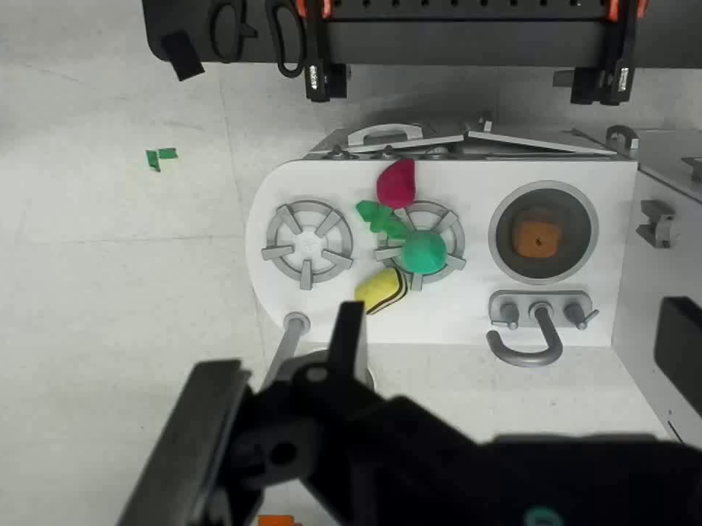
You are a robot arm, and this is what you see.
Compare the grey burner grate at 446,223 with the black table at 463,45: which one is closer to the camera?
The black table

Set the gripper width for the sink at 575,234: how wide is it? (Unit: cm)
Approximately 16.5 centimetres

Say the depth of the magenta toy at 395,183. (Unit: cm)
Approximately 76.0 centimetres

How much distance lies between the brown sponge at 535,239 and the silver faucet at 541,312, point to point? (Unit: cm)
Approximately 11.7 centimetres

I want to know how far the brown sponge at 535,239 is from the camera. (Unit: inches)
Approximately 32.0 inches

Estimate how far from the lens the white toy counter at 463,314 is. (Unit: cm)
Approximately 87.5 centimetres

